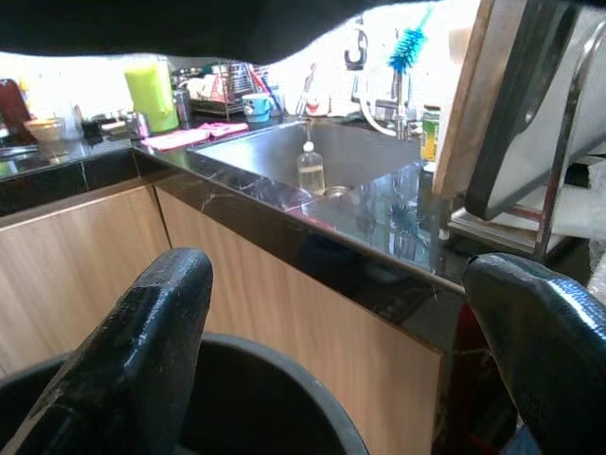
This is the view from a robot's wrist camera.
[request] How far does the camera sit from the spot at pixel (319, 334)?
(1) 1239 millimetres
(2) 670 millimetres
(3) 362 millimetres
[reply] (2)
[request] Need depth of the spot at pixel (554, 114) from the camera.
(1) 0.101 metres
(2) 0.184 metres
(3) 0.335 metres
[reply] (3)
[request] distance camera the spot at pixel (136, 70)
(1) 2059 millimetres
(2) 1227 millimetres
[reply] (2)
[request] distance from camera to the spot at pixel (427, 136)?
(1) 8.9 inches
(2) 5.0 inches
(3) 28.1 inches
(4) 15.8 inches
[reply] (3)
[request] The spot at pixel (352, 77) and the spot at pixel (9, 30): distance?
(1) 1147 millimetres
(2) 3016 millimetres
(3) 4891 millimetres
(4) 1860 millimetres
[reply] (1)
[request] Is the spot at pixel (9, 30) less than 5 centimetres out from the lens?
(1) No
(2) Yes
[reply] (1)
